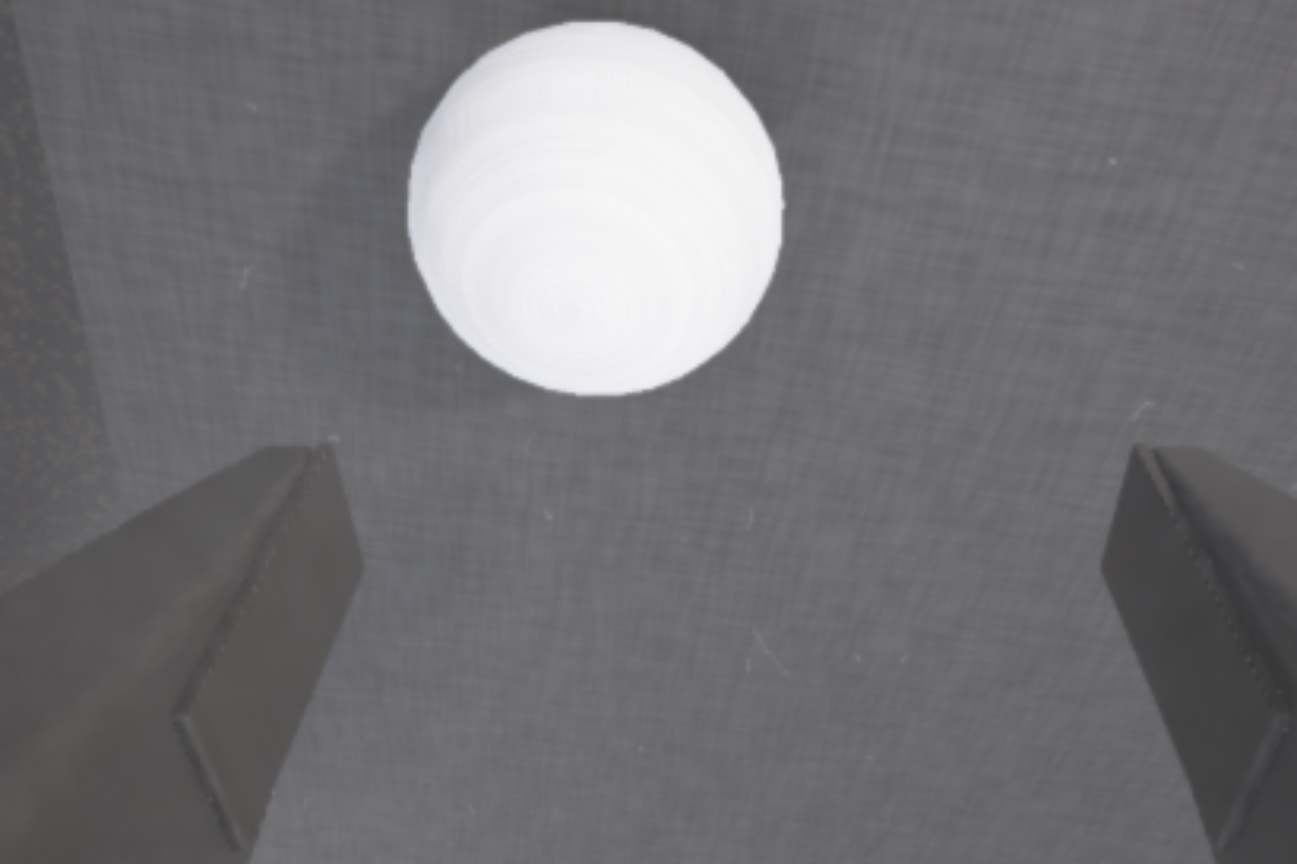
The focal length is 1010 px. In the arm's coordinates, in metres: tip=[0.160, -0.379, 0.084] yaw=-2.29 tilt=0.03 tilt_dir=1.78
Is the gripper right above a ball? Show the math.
Ball: at (596, 207)
Going straight down, the gripper lands at: (740, 214)
Gap right in the image ≈ -0.022 m
Gap up in the image ≈ 0.006 m
Image right, in the arm's axes = (cos(yaw), sin(yaw)) = (cos(-2.29), sin(-2.29)) = (-0.659, -0.752)
Image up, in the arm's axes = (-sin(yaw), cos(yaw)) = (0.752, -0.659)
Move = gap right * image right + gap up * image up = -0.022 * (-0.659, -0.752) + 0.006 * (0.752, -0.659) = (0.019, 0.013) m
Goal = tip + move = (0.160, -0.379) + (0.019, 0.013) = (0.179, -0.366) m
Length of the move = sqrt(0.019^2 + 0.013^2) = 0.023 m
Lined up (within 0.02 m)? 0.023 >= 0.02, so no
